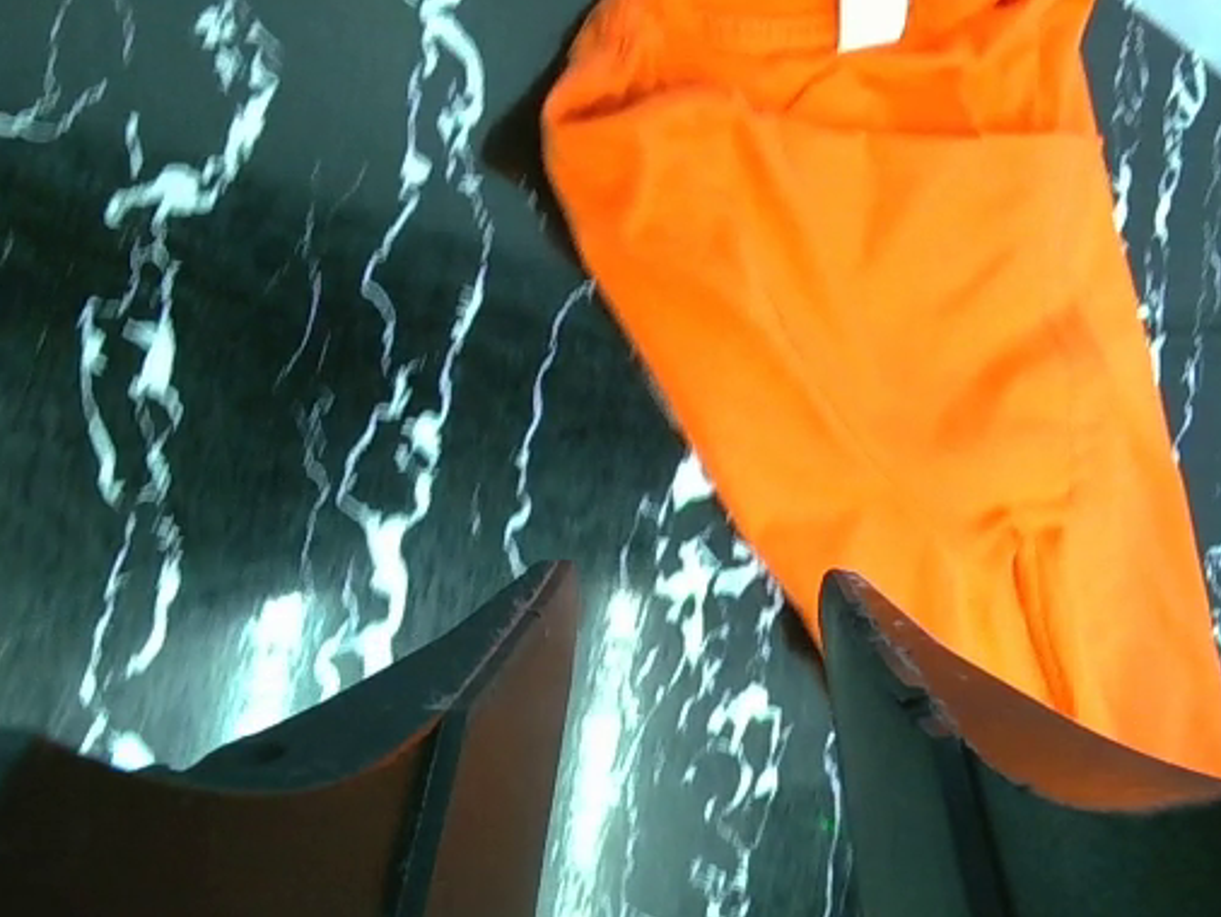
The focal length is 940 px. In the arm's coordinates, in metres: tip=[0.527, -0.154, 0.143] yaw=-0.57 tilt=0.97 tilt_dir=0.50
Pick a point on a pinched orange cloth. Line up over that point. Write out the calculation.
Pinched orange cloth: at (855, 252)
Spot straight below the gripper: (429, 517)
Gap right in the image ≈ 0.139 m
Gap up in the image ≈ 0.085 m
Image right, in the arm's axes = (cos(yaw), sin(yaw)) = (cos(-0.57), sin(-0.57)) = (0.842, -0.540)
Image up, in the arm's axes = (-sin(yaw), cos(yaw)) = (0.540, 0.842)
Move = gap right × image right + gap up × image up = 0.139 × (0.842, -0.540) + 0.085 × (0.540, 0.842) = (0.163, -0.003) m
Goal = tip + move = (0.527, -0.154) + (0.163, -0.003) = (0.690, -0.157) m
Distance to move = √(0.163² + (-0.003)²) = 0.163 m
Already lined up (within 0.02 m)? 0.163 ≥ 0.02, so no
